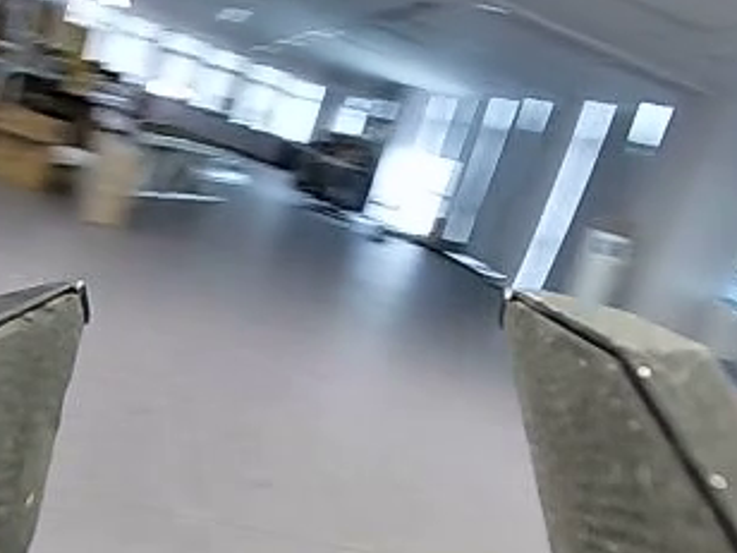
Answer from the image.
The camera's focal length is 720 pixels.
How far from the camera would you say the spot at pixel (x=10, y=527) is? [centimetres] A rough figure will do.
8cm or so.
Say which is more distant from the camera: the spot at pixel (x=709, y=405) or the spot at pixel (x=544, y=487).
The more distant is the spot at pixel (x=544, y=487).
what depth is the spot at pixel (x=561, y=513) at
[centimetres] A rough figure will do.
About 8cm from the camera.
The spot at pixel (x=709, y=405) to the spot at pixel (x=544, y=487), how far? [centimetres] A rough figure will do.
That's roughly 3cm.
Distance of the spot at pixel (x=668, y=535) from the lens? [centimetres] A rough figure will do.
Depth: 6cm.
distance the spot at pixel (x=561, y=513) and the spot at pixel (x=668, y=535)
[centimetres] A rough figure will do.
Close to 2cm.
